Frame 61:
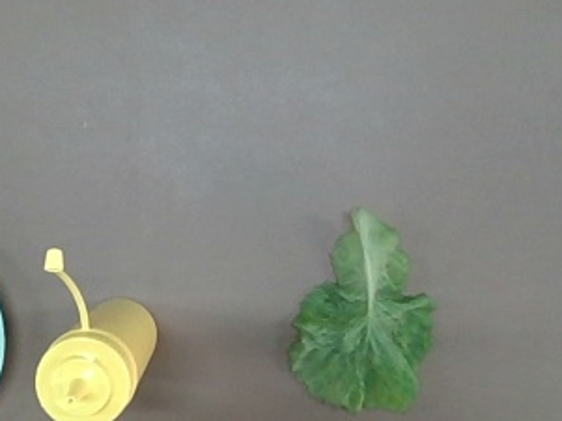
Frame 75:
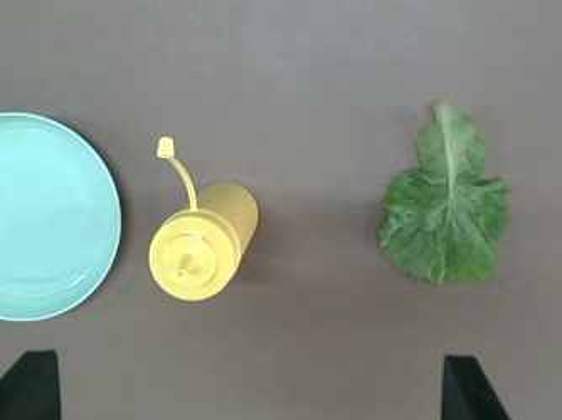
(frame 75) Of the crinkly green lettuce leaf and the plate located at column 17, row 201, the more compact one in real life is the crinkly green lettuce leaf.
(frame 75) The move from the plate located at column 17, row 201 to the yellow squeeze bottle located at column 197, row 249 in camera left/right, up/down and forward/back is 0.200 meters to the right, 0.016 meters down and 0.174 meters back.
